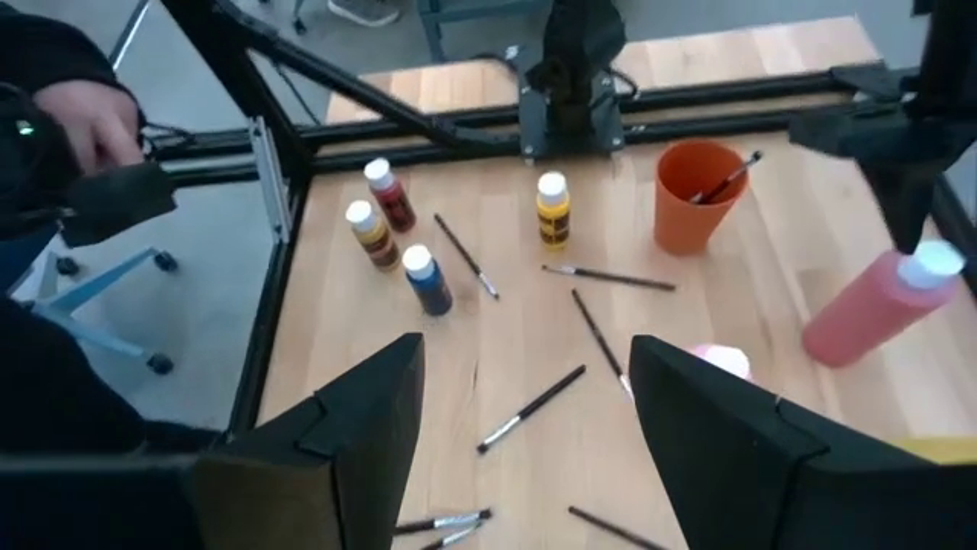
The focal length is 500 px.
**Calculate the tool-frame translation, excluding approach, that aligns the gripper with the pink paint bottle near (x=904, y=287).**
The gripper should go 28.2 cm right and 7.6 cm down.

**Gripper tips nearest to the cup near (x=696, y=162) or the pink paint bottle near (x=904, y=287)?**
The pink paint bottle — that one's closer.

